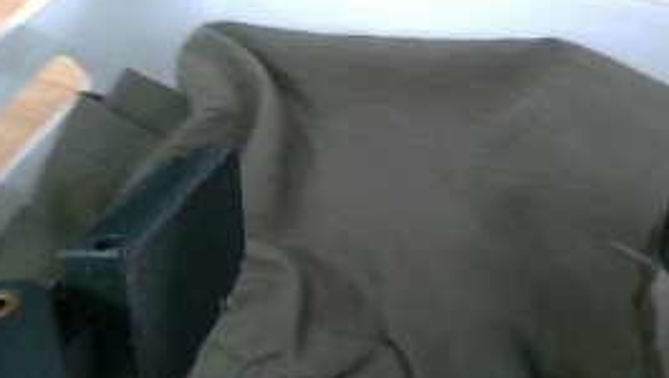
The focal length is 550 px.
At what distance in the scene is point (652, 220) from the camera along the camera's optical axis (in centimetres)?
13.2

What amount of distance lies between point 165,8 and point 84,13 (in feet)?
0.118

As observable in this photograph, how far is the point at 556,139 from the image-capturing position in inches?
6.19

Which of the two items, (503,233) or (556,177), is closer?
(556,177)

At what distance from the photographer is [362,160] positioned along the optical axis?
0.757 feet

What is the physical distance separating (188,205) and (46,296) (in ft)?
0.065

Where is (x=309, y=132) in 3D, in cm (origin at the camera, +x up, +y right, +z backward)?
(2.5, -1.0, -24.3)

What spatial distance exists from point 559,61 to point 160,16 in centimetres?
18.7

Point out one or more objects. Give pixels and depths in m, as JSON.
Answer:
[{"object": "garment", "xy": [420, 187], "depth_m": 0.216}]

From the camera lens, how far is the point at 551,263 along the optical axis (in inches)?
5.98

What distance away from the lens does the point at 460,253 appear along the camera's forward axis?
0.655 ft

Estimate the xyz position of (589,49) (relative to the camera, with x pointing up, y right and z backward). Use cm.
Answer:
(4.6, 8.4, -16.8)

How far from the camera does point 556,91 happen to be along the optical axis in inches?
6.52

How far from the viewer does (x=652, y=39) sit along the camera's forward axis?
0.520ft

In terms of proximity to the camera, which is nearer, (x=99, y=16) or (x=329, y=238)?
(x=329, y=238)

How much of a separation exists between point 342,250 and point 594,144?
4.06 inches

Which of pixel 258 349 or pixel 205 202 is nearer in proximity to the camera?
pixel 205 202

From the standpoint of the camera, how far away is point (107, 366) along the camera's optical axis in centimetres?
7.1
